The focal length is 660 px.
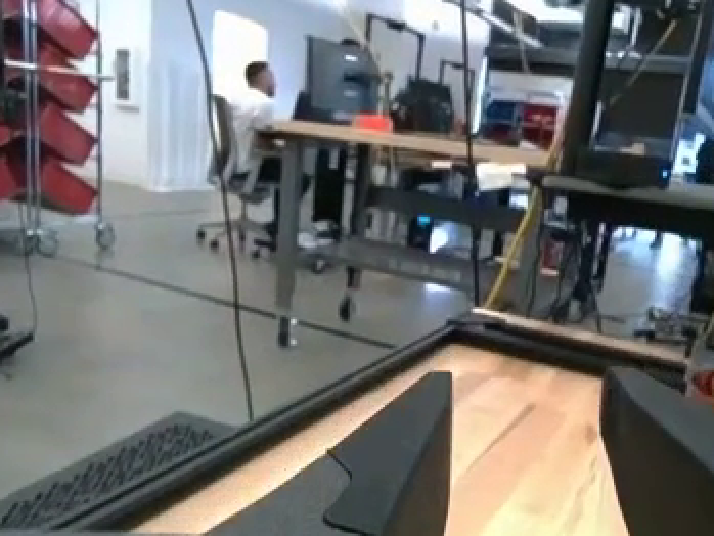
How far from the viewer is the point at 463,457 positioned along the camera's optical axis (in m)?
0.540

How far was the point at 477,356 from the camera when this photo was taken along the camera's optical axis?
0.790 meters

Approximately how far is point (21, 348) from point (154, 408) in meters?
0.793

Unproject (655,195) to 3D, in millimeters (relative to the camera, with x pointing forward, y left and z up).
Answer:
(983, -468, 115)

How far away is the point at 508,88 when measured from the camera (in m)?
4.508

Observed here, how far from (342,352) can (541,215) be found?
2.117 m

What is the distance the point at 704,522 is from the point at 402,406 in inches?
1.59

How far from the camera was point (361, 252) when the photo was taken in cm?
344.5

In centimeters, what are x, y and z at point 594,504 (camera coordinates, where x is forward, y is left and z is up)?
(47.4, -17.9, -17.9)

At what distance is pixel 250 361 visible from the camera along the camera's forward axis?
299.8 cm

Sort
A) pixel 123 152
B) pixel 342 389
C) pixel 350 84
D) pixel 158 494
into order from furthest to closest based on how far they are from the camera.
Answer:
1. pixel 123 152
2. pixel 350 84
3. pixel 342 389
4. pixel 158 494

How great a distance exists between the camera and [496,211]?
319.4 centimetres

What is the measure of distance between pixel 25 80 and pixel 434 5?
3.178m

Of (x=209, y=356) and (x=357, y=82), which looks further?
(x=357, y=82)

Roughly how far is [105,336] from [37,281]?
989 millimetres

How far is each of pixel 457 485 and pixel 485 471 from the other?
35mm

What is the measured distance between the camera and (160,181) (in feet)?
19.981

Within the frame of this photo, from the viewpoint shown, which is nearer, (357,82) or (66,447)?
(66,447)

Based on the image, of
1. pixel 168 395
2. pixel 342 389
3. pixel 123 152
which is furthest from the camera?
pixel 123 152

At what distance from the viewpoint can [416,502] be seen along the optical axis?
7.2cm

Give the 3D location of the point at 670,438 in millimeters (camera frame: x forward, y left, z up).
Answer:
(74, -37, -21)

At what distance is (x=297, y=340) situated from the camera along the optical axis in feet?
10.839
